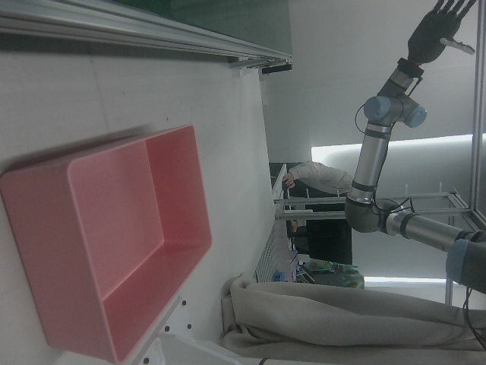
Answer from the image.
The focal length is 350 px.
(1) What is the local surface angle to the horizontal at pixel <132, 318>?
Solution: 87 deg
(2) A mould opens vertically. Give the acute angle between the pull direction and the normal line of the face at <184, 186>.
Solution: 88 deg
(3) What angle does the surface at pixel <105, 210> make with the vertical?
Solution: 90 deg
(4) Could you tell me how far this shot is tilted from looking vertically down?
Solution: 74 deg
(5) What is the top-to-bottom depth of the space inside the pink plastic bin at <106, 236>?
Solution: 0.097 m
